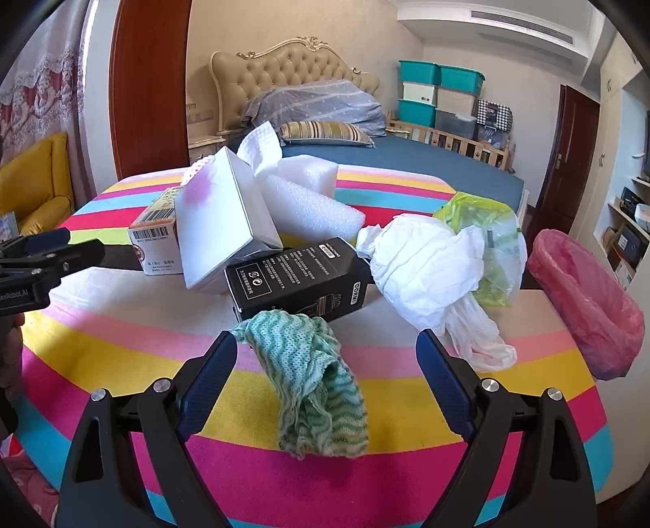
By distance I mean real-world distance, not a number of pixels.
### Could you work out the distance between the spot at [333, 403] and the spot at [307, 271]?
around 8 cm

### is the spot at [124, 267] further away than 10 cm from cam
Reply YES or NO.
YES

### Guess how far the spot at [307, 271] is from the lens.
around 15 cm

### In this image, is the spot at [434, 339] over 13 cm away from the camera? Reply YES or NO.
NO

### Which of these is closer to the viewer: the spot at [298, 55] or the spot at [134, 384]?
the spot at [134, 384]

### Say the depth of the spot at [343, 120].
around 175 cm

